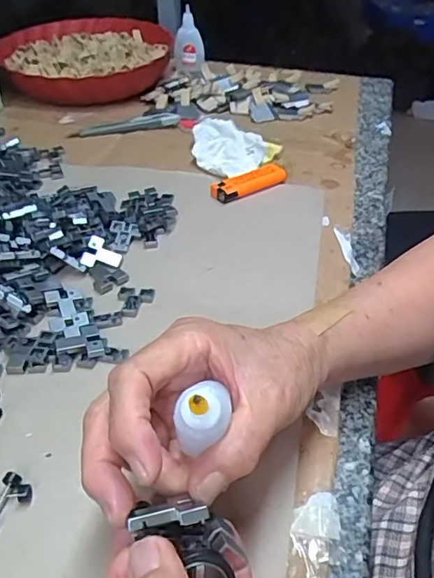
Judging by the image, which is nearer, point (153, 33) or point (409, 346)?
point (409, 346)

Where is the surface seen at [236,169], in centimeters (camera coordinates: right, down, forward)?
(2.1, -12.3, 54.9)

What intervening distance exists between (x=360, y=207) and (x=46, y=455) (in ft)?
1.245

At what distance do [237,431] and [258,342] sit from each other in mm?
52

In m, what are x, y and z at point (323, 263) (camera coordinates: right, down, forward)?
(0.091, -0.022, 0.447)

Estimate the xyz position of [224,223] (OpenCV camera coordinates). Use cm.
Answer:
(0.8, -6.1, 49.3)

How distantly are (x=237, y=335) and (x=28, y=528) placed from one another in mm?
144

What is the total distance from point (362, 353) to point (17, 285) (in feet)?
0.830

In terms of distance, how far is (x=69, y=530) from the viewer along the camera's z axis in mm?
263

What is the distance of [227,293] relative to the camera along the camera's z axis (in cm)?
42.2

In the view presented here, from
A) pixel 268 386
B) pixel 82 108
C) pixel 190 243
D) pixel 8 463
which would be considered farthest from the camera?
pixel 82 108

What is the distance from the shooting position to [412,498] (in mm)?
326

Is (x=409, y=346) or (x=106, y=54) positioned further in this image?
(x=106, y=54)

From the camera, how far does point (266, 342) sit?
261 mm

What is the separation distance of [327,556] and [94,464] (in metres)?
0.130

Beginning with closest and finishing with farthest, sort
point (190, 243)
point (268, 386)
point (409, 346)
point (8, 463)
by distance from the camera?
point (268, 386) < point (8, 463) < point (409, 346) < point (190, 243)

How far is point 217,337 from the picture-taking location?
0.247m

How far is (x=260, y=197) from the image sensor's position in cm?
52.2

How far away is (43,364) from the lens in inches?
13.72

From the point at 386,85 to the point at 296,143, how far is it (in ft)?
1.000

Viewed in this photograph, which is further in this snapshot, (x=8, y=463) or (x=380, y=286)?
(x=380, y=286)

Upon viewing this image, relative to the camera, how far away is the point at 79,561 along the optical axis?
251mm

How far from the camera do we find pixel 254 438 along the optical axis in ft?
0.732
